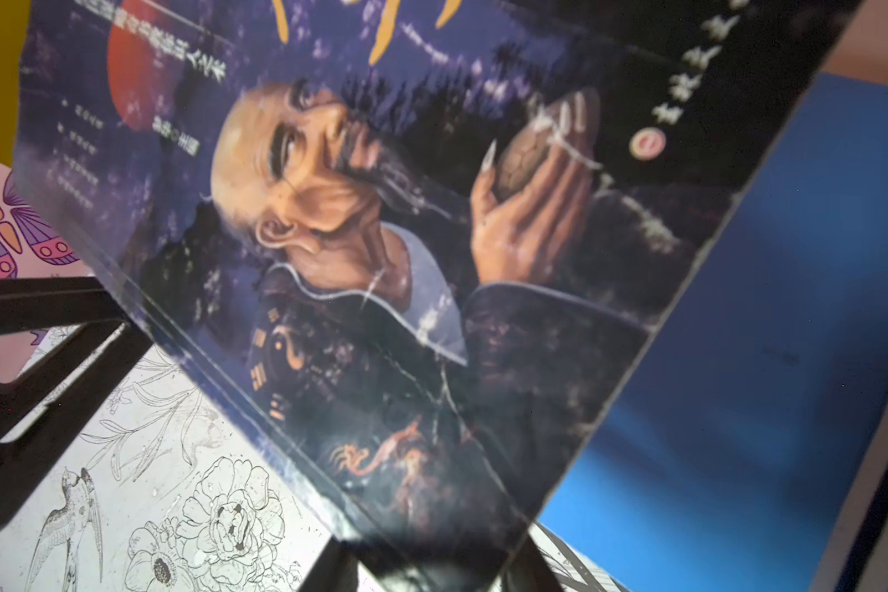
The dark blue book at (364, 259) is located 7 centimeters from the end effector's fingertips.
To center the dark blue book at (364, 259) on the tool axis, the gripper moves 1 centimeter left and 6 centimeters up.
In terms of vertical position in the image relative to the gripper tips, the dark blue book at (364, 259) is further up.
